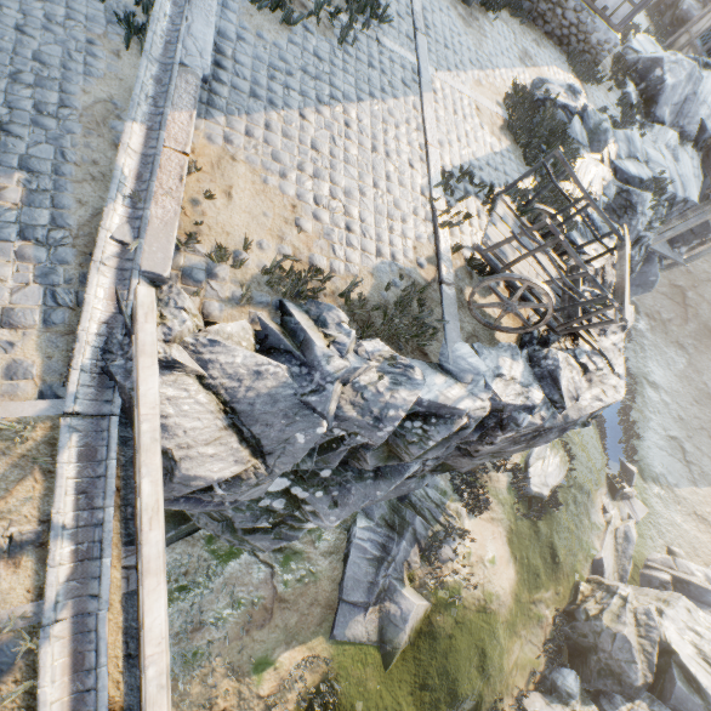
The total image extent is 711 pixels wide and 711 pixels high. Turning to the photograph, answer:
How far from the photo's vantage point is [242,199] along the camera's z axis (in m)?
4.87

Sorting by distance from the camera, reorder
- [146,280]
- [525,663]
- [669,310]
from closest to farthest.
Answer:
[146,280] → [525,663] → [669,310]

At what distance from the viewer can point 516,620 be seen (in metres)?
14.4

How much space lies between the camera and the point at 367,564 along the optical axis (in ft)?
36.3

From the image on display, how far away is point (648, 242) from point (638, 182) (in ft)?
6.99

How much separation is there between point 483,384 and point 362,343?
2094 millimetres

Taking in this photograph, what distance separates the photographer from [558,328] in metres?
5.99

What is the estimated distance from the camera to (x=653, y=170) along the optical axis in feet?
39.4

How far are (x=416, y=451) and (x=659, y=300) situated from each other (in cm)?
3442

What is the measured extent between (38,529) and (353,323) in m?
3.43

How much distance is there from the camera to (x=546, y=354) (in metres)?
6.27

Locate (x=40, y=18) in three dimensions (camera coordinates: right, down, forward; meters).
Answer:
(-4.36, -4.65, 5.37)

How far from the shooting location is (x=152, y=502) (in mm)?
2276

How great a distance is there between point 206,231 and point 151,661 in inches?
158

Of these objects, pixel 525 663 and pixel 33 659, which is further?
pixel 525 663

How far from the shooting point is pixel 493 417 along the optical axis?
5979 mm

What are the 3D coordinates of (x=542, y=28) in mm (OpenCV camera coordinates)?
(5581, -9751, 11901)

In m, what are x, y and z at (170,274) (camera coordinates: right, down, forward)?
(-1.98, -0.86, 4.13)

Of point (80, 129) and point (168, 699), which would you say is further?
point (80, 129)

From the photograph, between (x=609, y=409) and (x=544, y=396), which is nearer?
(x=544, y=396)

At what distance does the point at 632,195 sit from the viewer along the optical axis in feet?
35.8

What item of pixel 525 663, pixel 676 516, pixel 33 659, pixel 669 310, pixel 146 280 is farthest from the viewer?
pixel 669 310

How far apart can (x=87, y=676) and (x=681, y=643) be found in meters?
22.4
